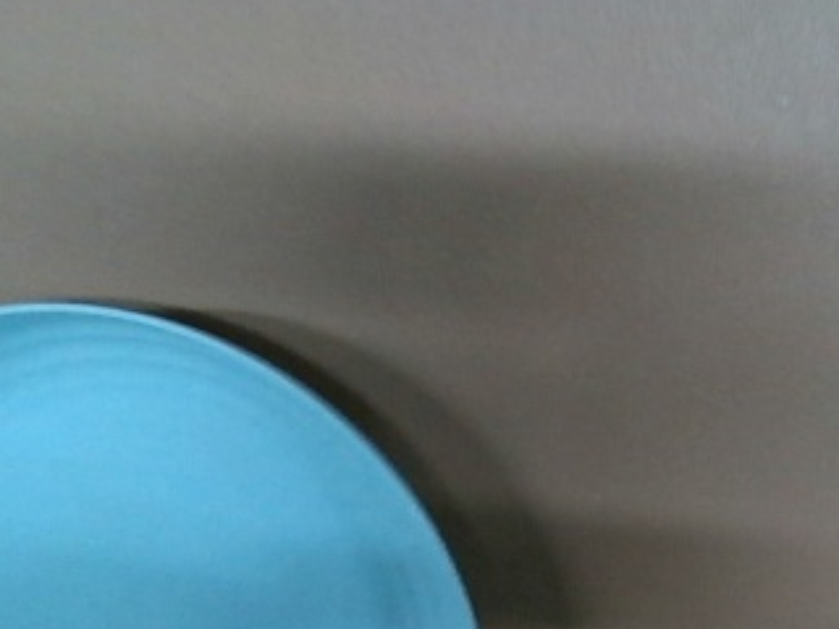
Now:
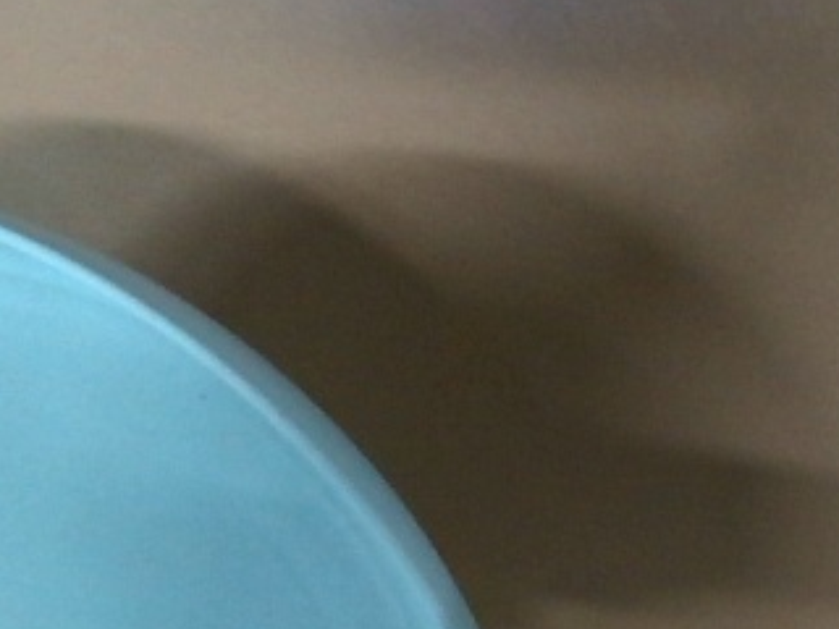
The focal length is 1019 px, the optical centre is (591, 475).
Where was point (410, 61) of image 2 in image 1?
[234, 129]
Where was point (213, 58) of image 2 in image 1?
[77, 123]
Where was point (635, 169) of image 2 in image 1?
[399, 209]
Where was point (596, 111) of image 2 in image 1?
[370, 167]
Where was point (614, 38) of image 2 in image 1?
[383, 116]
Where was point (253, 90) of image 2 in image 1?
[107, 147]
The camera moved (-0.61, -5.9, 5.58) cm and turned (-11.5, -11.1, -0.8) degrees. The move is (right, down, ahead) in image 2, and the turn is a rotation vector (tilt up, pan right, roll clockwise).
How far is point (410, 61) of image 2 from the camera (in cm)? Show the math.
Match in image 1: (234, 129)
Lens distortion: small
With the camera's turn undone = (234, 129) rotated by (11.5, 11.1, 0.8) degrees = (429, -99)
Disparity in y = -99 − 61 = -160 px
Pixels from centre = -99 − 475 = -574 px
Depth = (focal length × move down − pixels from centre × move ahead) ÷ disparity = (1019 × (-5.9) − (-574) × 5.58) ÷ (-160) = (-6012.1 − (-3202.92)) ÷ (-160) = -2809.18 ÷ (-160) = 17.6 cm
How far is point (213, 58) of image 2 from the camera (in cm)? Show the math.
Match in image 1: (77, 123)
Lens distortion: small
With the camera's turn undone = (77, 123) rotated by (11.5, 11.1, 0.8) degrees = (277, -94)
Disparity in y = -94 − 58 = -152 px
Pixels from centre = -94 − 475 = -569 px
Depth = (focal length × move down − pixels from centre × move ahead) ÷ disparity = (1019 × (-5.9) − (-569) × 5.58) ÷ (-152) = (-6012.1 − (-3175.02)) ÷ (-152) = -2837.08 ÷ (-152) = 18.7 cm
